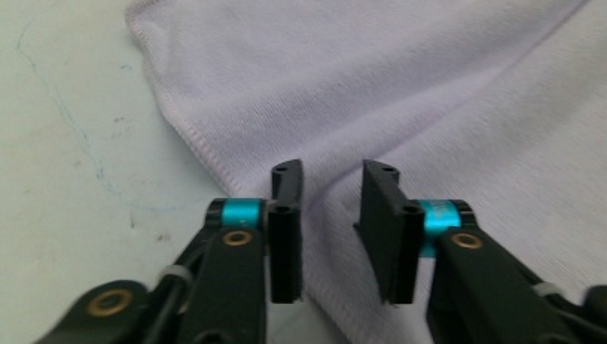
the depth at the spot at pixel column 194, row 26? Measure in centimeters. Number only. 17.5
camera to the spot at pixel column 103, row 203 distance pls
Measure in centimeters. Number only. 13.0
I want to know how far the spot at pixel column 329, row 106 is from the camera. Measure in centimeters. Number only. 13.4
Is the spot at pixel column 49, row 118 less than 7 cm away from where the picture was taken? no
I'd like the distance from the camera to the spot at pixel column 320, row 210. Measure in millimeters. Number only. 106
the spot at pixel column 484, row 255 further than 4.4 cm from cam yes
